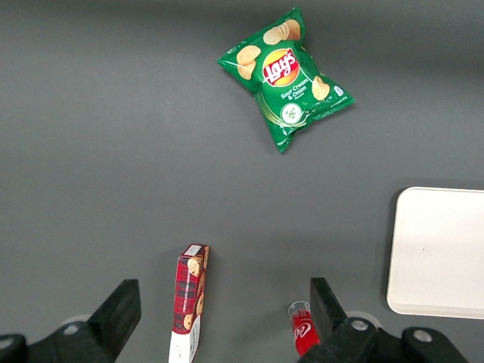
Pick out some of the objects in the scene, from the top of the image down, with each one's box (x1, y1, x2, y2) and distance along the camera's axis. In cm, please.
- green chip bag: [217, 8, 355, 153], 51.5 cm
- white tray: [387, 188, 484, 319], 59.9 cm
- red cookie box: [169, 244, 209, 363], 52.7 cm
- red coca-cola can: [288, 301, 320, 356], 50.6 cm

